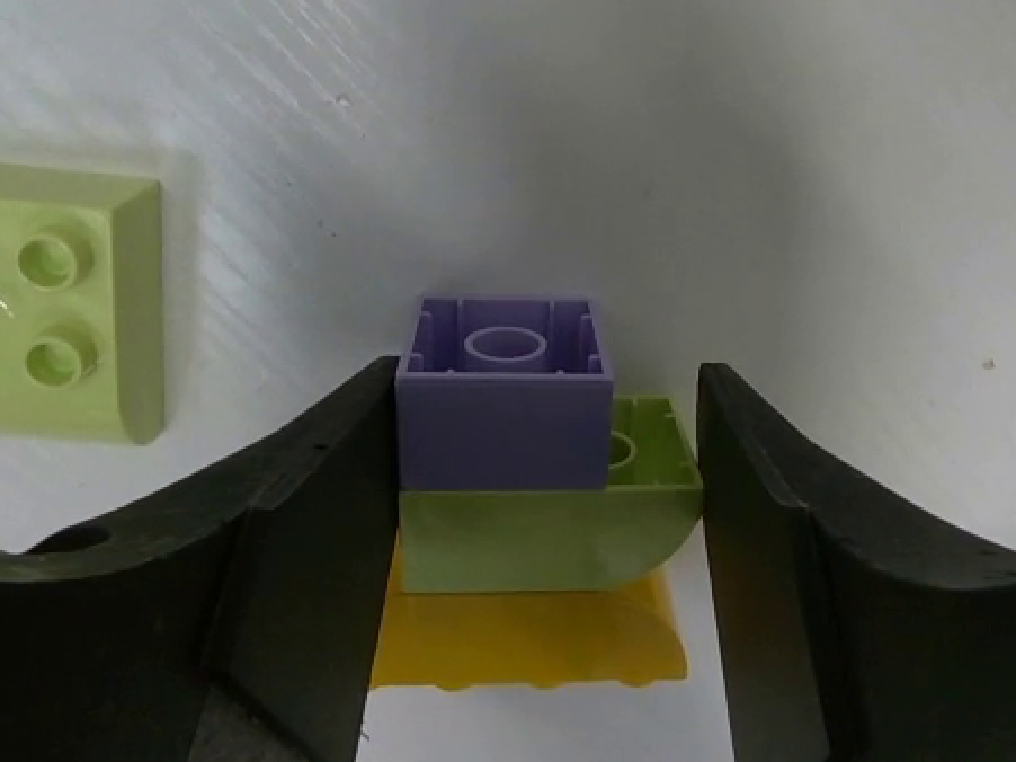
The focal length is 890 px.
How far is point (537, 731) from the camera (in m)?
0.189
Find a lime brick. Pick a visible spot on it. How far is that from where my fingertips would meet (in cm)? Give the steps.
Where the fingertips would meet: at (552, 380), depth ≈ 14.9 cm
Lime brick: at (23, 267), depth ≈ 12.6 cm
Forward = object depth - fingertip depth = 12.6 - 14.9 = -2.3 cm
Right of the fingertips ≈ -7.5 cm
Down from the fingertips ≈ -1.9 cm
Distance = √(forward² + right² + down²) = √((-2.3)² + (-7.5)² + (-1.9)²) = 8.1 cm
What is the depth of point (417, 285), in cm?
15.4
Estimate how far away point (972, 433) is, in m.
0.174
